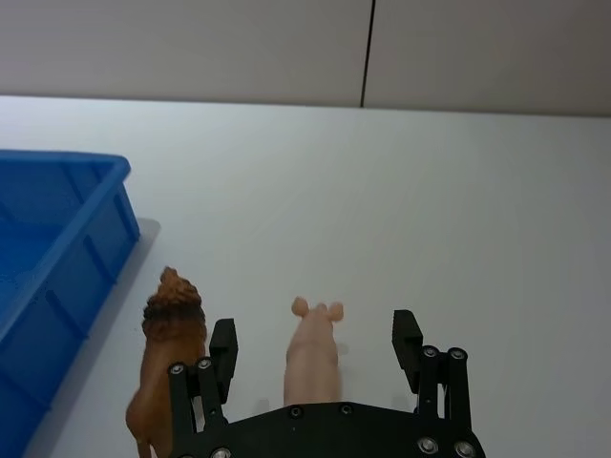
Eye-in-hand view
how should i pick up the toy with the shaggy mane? grip it gently around the middle of its body and lift it straight up so it doesn't tip over.
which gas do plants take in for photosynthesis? carbon dioxide
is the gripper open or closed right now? it's open
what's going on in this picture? a black gripper is reaching over a white surface with a pink pig figure and a brown lion figure on it, next to a blue plastic bin.
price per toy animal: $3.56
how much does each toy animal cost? $3.56
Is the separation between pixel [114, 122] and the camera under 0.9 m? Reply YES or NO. YES
